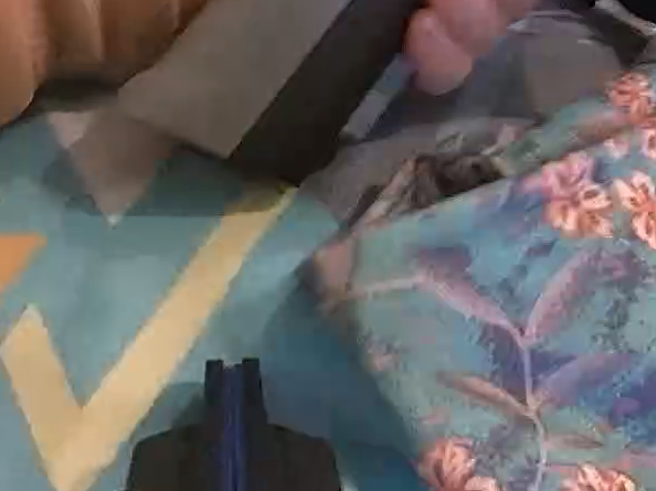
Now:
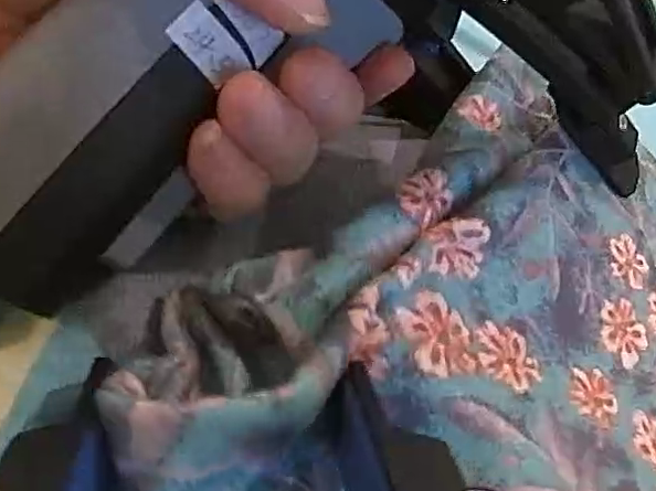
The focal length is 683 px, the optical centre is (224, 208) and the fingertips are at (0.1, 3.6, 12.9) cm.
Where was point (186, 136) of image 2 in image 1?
[405, 23]
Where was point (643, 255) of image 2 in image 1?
out of view
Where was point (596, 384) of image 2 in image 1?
out of view
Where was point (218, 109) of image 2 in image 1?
out of view
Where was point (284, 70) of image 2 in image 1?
out of view
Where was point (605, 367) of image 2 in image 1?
out of view
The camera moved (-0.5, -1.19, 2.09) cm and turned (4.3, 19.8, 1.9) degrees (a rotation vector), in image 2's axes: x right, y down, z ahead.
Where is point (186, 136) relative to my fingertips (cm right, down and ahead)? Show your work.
Same point in image 1: (405, 23)
Lens distortion: too large to triangulate
Estimated depth ~ 12.3 cm
Right of the camera = (x - centre x) * depth / focal length = (186 - 224) * 12.3 / 683 = -0.7 cm
Down from the camera = (y - centre y) * depth / focal length = (136 - 208) * 12.3 / 683 = -1.3 cm
From the fingertips = (right, down, depth) - fingertips = (-0.7, -1.3, 12.3) - (0.1, 3.6, 12.9) = (-0.8, -4.9, -0.6) cm
Would closing now pinch that exact spot? no
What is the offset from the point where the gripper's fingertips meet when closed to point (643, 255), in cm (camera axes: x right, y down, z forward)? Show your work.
Same point in image 1: out of view, so can't triangulate
Estimated depth ~ 18.8 cm
Right of the camera ~ 13.4 cm
Down from the camera ~ 1.5 cm
From the fingertips = (right, down, depth) - fingertips = (13.4, 1.5, 18.8) - (0.1, 3.6, 12.9) = (13.3, -2.1, 5.9) cm
Would closing now pinch that exact spot? no
